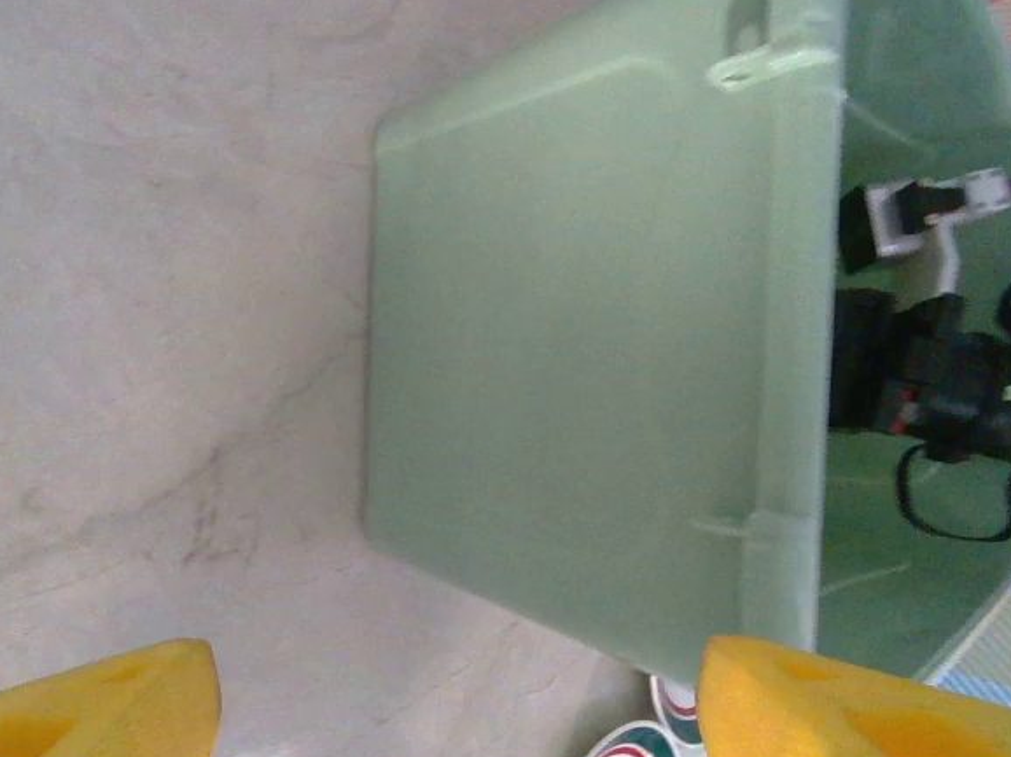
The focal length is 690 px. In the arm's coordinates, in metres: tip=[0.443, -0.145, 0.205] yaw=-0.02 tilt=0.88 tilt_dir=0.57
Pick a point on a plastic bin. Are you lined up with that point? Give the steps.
Plastic bin: pixel (604, 280)
Going straight down, the gripper lands at: (61, 524)
Offset right in the picture ≈ 0.105 m
Offset up in the picture ≈ 0.072 m
Picture right, in the arm's axes = (cos(yaw), sin(yaw)) = (cos(-0.02), sin(-0.02)) = (1.000, -0.020)
Picture up, in the arm's axes = (-sin(yaw), cos(yaw)) = (0.020, 1.000)
Move = offset right × picture right + offset up × picture up = 0.105 × (1.000, -0.020) + 0.072 × (0.020, 1.000) = (0.106, 0.070) m
New position = tip + move = (0.443, -0.145) + (0.106, 0.070) = (0.549, -0.075) m
Length of the move = √(0.106² + 0.070²) = 0.127 m
Lined up (within 0.02 m)? 0.127 ≥ 0.02, so no
